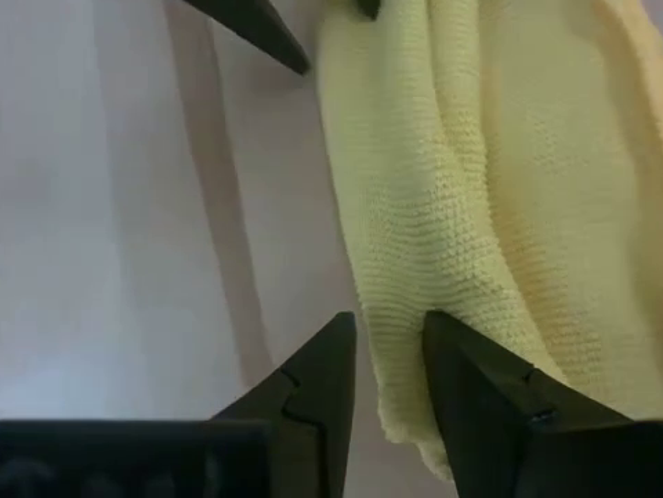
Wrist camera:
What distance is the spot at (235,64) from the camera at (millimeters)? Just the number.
143
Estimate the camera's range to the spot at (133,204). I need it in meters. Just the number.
0.143
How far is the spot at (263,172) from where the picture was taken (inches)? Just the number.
5.3
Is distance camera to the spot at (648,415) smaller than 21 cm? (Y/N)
Y
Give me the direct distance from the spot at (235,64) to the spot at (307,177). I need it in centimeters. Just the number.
4.6
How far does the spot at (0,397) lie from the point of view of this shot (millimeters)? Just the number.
142
